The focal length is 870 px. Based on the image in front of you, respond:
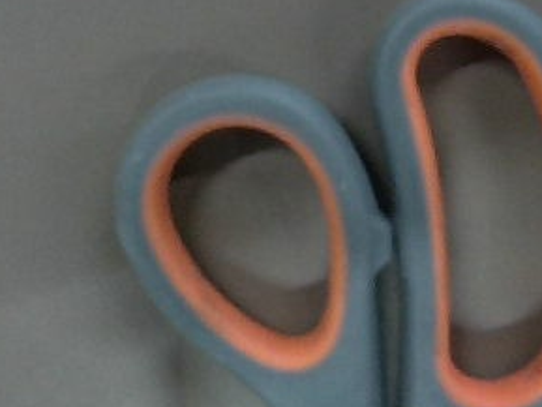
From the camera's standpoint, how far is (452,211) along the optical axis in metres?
0.145

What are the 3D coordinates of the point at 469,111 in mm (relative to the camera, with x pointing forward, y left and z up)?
(141, -33, 15)

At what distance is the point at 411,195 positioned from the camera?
14.0 centimetres

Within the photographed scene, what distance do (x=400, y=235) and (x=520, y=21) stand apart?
0.039 meters

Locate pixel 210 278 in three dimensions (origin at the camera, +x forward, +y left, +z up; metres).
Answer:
(0.152, 0.010, -0.013)

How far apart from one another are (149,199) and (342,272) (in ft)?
0.110

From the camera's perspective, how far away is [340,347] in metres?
0.141

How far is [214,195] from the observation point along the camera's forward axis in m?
0.148

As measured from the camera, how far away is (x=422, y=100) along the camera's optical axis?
141 millimetres

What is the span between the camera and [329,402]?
143 millimetres

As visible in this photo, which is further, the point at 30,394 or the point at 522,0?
the point at 30,394

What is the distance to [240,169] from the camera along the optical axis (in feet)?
0.482

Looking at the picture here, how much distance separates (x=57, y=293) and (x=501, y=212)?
78mm

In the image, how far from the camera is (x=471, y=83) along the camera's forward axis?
139mm

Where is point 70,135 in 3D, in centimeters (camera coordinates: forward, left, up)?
(14.9, 3.3, 1.1)

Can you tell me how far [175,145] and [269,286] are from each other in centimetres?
2.9

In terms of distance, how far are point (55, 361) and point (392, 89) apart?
0.076 meters

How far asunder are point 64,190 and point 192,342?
3.4cm

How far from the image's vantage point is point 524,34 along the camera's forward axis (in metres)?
0.134
